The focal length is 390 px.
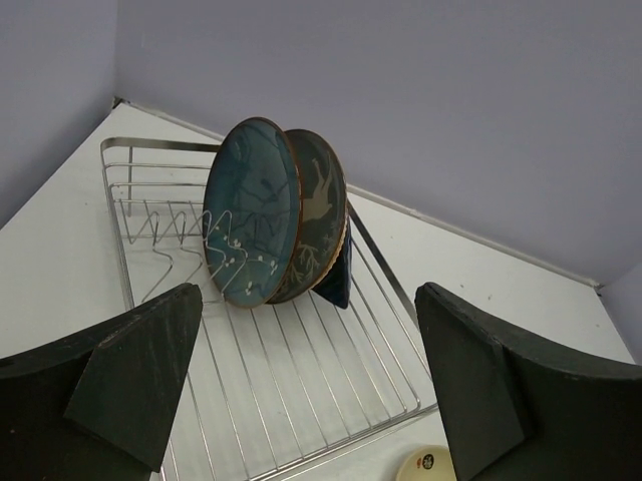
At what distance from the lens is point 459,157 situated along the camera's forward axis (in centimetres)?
75.3

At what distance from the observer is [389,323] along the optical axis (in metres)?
0.587

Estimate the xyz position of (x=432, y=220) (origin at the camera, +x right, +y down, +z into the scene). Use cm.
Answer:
(23.4, -5.4, 84.2)

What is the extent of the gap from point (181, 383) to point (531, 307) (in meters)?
0.794

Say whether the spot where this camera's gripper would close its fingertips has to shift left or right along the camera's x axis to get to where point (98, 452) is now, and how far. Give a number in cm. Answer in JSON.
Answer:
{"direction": "left", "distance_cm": 4.2}

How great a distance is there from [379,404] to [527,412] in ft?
1.481

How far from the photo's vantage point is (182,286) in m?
0.138

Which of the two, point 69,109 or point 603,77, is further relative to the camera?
point 603,77

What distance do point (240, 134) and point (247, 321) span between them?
221mm

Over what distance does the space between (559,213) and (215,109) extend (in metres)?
0.735

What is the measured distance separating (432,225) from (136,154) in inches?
22.54

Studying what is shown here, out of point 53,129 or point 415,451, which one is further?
point 53,129

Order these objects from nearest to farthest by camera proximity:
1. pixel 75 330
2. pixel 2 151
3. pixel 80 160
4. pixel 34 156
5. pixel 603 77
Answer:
1. pixel 75 330
2. pixel 2 151
3. pixel 34 156
4. pixel 80 160
5. pixel 603 77

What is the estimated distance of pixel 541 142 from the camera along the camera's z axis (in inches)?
28.29

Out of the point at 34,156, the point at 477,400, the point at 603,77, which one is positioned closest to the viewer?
the point at 477,400

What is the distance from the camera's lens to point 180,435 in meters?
0.369

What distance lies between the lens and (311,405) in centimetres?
44.7

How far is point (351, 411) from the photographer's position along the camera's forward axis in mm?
466

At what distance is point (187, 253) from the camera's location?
521 millimetres

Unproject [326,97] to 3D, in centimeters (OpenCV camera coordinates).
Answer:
(0.4, -25.9, 68.3)

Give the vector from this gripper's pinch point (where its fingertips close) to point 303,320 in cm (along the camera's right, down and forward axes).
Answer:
(-2.1, 8.2, 37.0)

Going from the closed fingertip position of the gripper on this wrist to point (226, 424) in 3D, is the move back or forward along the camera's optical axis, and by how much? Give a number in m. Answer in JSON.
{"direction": "forward", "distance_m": 0.243}

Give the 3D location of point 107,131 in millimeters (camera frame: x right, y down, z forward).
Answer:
(-340, -180, 612)

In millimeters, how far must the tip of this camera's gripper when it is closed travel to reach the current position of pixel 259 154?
297

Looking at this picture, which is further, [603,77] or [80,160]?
[603,77]

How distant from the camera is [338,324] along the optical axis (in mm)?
544

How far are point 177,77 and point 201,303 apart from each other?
2.101ft
